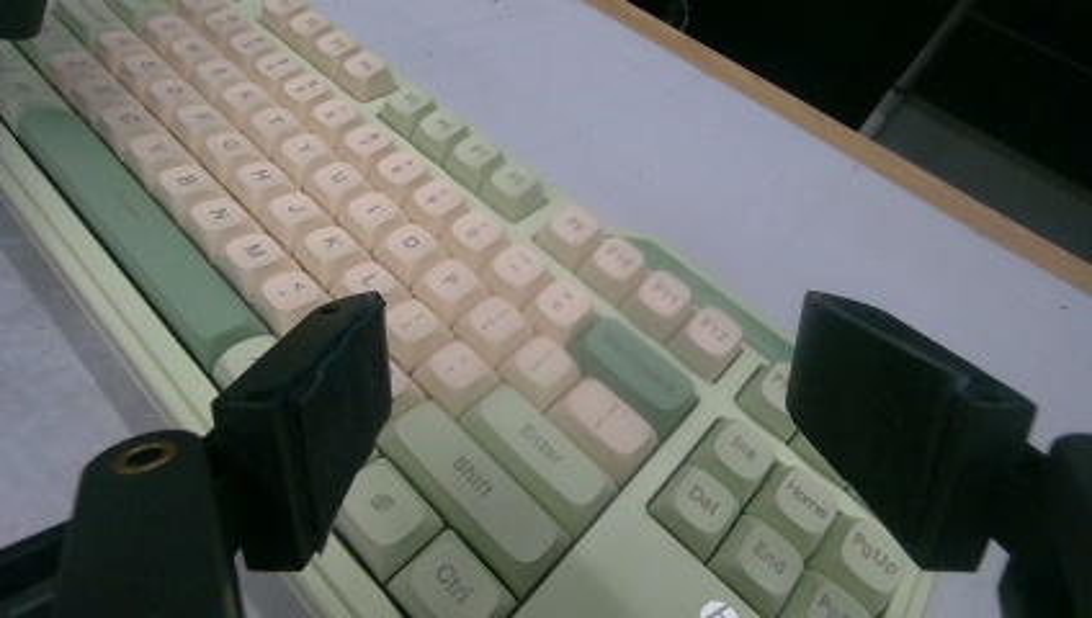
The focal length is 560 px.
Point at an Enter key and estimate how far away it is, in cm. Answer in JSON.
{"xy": [539, 454], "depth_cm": 13.9}
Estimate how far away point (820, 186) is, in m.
0.32
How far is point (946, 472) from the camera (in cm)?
6.7
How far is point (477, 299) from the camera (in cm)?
16.8
